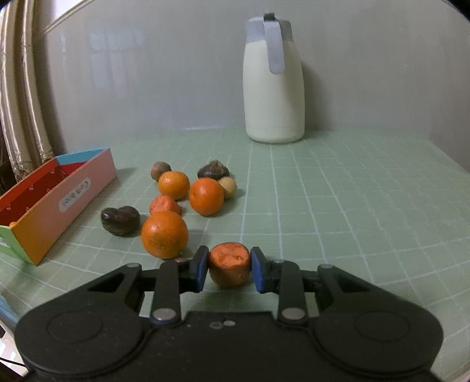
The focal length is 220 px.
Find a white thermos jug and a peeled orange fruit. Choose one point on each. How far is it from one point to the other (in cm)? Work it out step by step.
White thermos jug: at (273, 85), depth ≈ 35.5 cm
Peeled orange fruit: at (229, 266), depth ≈ 12.6 cm
Gap across the image ≈ 26.0 cm
Depth gap = 35.5 - 12.6 = 22.9 cm
Straight-line distance = √(gap across the image² + depth gap²) = √(26.0² + 22.9²) = 34.6 cm
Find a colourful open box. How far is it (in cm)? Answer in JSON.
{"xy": [53, 202], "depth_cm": 20.9}
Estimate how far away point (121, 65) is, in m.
0.48
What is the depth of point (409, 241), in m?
0.16
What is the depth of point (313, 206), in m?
0.23
